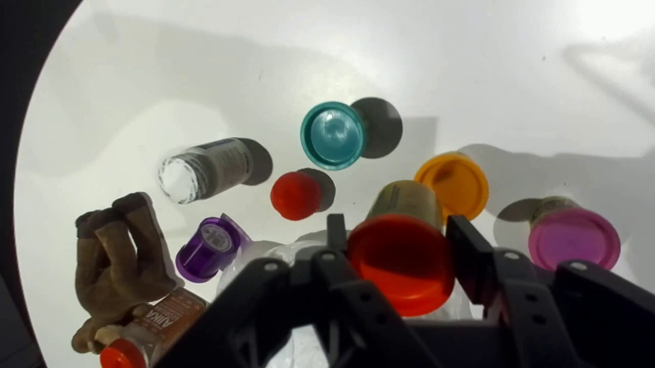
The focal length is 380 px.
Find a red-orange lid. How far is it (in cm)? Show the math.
Position in the image: (399, 248)
Endpoints: (366, 220), (447, 300)
Size in the image = sqrt((447 - 366)**2 + (300 - 220)**2) = 114 px
Actual size ~ 4.5 cm
Distance from the camera = focal length * actual size / size in the image = 380 * 4.5 / 114 = 15.0 cm
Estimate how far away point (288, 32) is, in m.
0.328
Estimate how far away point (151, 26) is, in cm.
37.4
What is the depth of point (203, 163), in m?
0.306
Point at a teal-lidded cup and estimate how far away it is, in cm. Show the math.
Position in the image: (333, 128)
Endpoints: (333, 101), (333, 169)
Size in the image = 169 - 101 = 68 px
Actual size ~ 5.1 cm
Distance from the camera = focal length * actual size / size in the image = 380 * 5.1 / 68 = 28.5 cm
